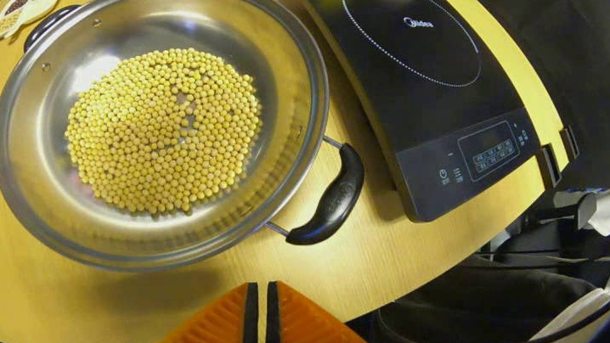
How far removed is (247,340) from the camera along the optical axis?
0.080m

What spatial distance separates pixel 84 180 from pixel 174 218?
0.295 feet

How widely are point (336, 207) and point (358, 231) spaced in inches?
3.55

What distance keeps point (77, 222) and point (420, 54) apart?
366 millimetres

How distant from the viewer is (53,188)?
0.149 meters

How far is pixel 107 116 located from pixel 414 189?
279 millimetres

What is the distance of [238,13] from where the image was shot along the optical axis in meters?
0.207

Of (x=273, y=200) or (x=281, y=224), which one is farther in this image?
(x=281, y=224)

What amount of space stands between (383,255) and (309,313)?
0.156 metres

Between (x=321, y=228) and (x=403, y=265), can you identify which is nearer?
(x=321, y=228)

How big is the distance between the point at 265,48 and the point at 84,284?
0.299 metres

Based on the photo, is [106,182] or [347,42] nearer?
[106,182]

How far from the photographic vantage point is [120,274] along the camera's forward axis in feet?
0.586

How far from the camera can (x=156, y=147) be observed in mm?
204

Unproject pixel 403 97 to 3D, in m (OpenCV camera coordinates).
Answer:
(0.093, -0.076, 0.232)

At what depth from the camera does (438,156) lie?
226 millimetres

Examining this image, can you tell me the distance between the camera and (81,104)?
0.185 meters

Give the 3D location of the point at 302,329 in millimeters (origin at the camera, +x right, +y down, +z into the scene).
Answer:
(2, 70, 90)

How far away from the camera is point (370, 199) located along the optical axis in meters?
0.250

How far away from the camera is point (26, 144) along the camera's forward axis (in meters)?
0.136

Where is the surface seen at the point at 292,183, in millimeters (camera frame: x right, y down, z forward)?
(-7, 8, 163)
